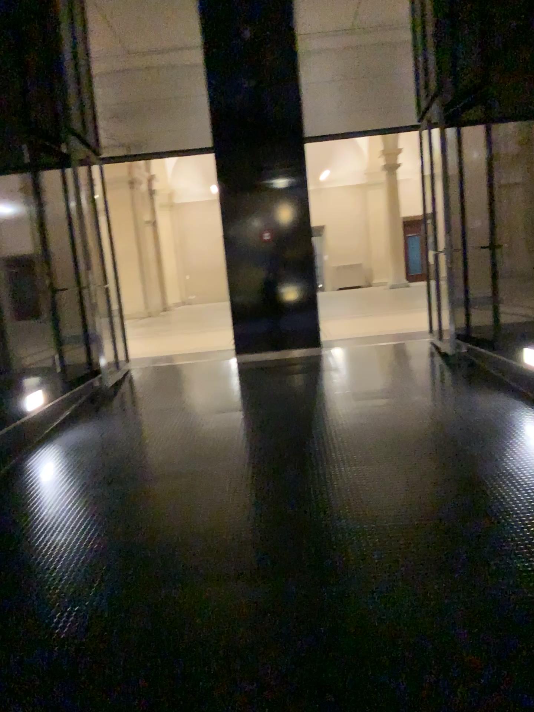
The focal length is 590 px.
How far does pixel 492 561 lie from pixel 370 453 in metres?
1.30

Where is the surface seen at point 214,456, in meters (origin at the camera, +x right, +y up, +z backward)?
(-0.35, -0.73, -4.00)

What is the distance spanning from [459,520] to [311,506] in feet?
2.47

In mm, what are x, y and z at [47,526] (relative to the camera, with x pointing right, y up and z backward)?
(-1173, -953, -3178)

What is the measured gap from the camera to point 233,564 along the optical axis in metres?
2.68

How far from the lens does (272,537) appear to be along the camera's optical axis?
2.89 meters

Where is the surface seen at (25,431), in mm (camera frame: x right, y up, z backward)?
(-1811, -624, -4453)

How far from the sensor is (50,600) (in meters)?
2.51

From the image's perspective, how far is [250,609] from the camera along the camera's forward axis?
2336 millimetres

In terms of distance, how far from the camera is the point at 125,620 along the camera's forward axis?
92.8 inches

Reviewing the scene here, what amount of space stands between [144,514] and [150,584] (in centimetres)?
67

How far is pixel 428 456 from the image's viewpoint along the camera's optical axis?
3.66 metres

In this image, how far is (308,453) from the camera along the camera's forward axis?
3900 millimetres

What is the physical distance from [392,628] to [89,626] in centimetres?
117

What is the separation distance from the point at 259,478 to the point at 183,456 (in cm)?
69

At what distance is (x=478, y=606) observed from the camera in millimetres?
2219

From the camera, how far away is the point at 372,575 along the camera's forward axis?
98.3 inches
